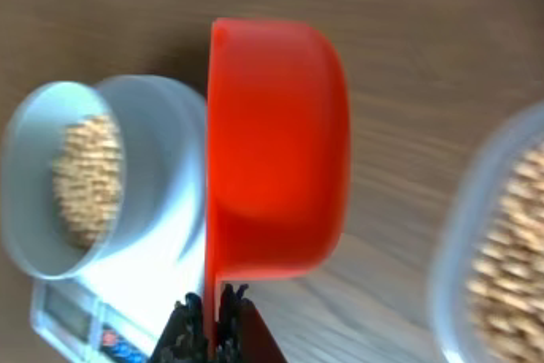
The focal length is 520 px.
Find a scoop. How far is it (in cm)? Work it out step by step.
Location: (276, 78)
Endpoints: (207, 181), (347, 184)
Apparent span = √((347 - 207)² + (184 - 181)²) = 140 px
Actual span ≈ 2.6 cm
Distance = focal length · actual span / apparent span = 520 · 2.6 / 140 = 9.7 cm
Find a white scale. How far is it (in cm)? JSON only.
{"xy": [100, 311], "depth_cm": 36.7}
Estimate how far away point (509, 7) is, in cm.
24.3
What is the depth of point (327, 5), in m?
0.303
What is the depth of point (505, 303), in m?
0.184
